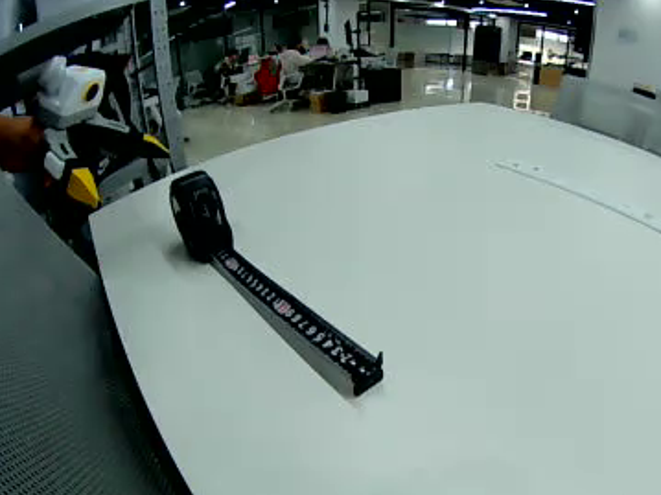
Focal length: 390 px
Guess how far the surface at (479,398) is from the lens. 0.211 m.
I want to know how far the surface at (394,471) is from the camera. 0.177 m.
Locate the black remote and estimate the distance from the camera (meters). No black remote visible.
